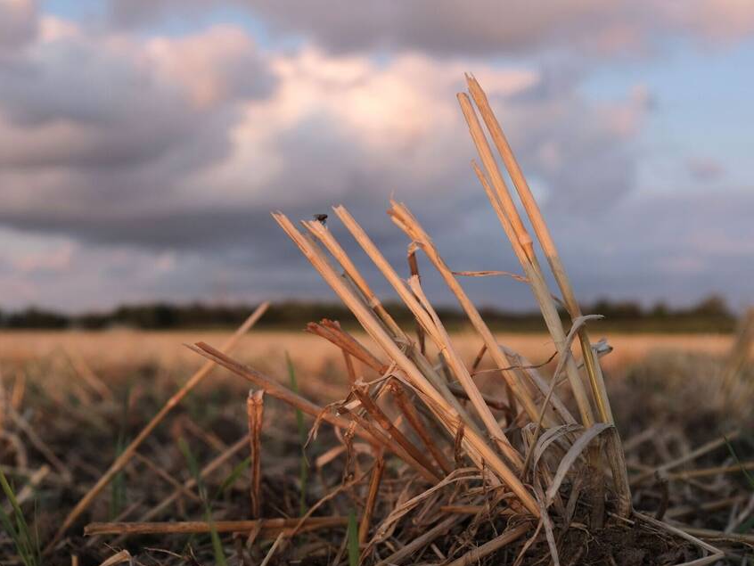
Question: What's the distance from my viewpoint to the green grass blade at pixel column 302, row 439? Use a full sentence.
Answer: The green grass blade at pixel column 302, row 439 appears at a camera distance of 43.8 cm.

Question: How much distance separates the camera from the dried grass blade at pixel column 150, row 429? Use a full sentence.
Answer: The distance between the lens and the dried grass blade at pixel column 150, row 429 is 45.1 cm.

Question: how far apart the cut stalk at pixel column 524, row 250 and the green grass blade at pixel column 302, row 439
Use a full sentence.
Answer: Taking depth into account, the cut stalk at pixel column 524, row 250 and the green grass blade at pixel column 302, row 439 are 12.6 cm apart.

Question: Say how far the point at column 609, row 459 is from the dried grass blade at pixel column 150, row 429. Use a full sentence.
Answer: Taking depth into account, the point at column 609, row 459 and the dried grass blade at pixel column 150, row 429 are 18.1 cm apart.

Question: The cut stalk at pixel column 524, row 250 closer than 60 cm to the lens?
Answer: yep

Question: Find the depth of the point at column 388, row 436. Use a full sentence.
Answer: The depth of the point at column 388, row 436 is 37.6 cm.

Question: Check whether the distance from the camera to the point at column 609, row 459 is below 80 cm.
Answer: yep

